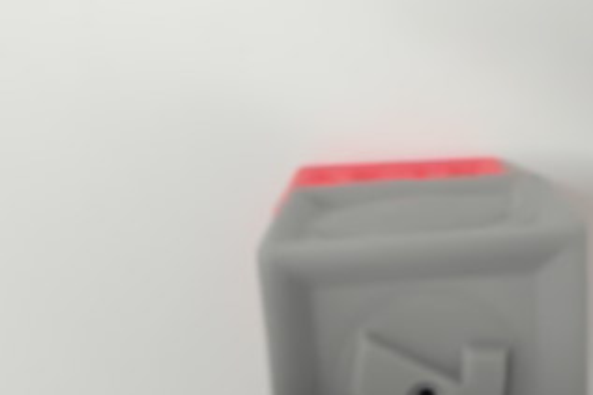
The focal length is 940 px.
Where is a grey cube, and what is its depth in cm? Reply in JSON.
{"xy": [423, 296], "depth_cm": 15.3}
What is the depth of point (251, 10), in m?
0.243
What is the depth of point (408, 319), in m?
0.154
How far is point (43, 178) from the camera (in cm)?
25.4
